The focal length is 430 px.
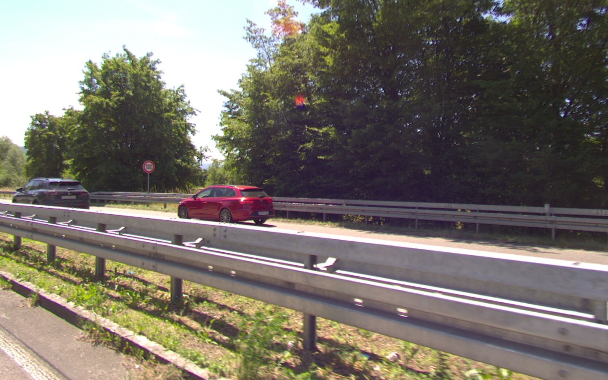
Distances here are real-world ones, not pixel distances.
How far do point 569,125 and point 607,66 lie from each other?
15.4 ft

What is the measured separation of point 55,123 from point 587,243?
50722 mm

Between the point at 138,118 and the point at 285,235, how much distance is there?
26.5 meters

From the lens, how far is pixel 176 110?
3473 centimetres

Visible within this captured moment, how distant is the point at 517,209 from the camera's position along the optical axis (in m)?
14.5

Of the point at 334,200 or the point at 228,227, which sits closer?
the point at 228,227

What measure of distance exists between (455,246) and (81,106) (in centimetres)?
3179

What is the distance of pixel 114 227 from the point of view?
16.7 metres

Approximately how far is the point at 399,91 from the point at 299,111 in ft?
19.6

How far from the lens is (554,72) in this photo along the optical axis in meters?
14.3

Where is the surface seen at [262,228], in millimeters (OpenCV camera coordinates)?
(-1297, 1185, 13614)

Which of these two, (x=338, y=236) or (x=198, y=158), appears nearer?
(x=338, y=236)

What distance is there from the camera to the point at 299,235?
13.7 metres

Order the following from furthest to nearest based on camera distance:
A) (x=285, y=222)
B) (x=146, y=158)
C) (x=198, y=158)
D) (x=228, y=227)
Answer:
(x=198, y=158)
(x=146, y=158)
(x=228, y=227)
(x=285, y=222)

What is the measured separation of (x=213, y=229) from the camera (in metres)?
15.3

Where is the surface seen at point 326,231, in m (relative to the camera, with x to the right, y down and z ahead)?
(0.82, 1.43, 15.42)

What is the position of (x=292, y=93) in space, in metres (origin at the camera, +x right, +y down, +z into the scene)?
(-0.57, -4.68, 21.23)

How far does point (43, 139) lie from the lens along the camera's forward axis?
152 feet

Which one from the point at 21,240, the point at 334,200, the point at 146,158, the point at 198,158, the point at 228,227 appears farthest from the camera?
the point at 198,158

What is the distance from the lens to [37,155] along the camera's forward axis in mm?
45874

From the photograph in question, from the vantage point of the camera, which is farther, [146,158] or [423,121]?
[146,158]

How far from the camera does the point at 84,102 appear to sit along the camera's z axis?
3342 centimetres

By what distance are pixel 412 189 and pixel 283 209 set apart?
5.97 metres
